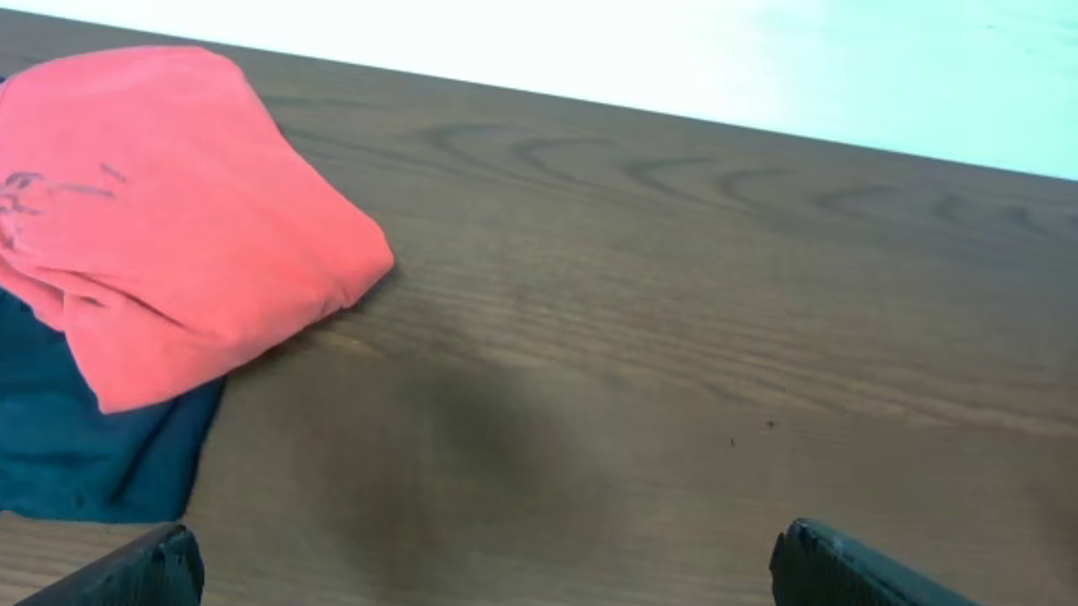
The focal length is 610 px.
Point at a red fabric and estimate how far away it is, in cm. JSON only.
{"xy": [120, 188], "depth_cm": 34.7}
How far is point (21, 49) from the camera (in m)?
0.573
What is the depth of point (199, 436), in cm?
37.1
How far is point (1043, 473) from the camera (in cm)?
46.1
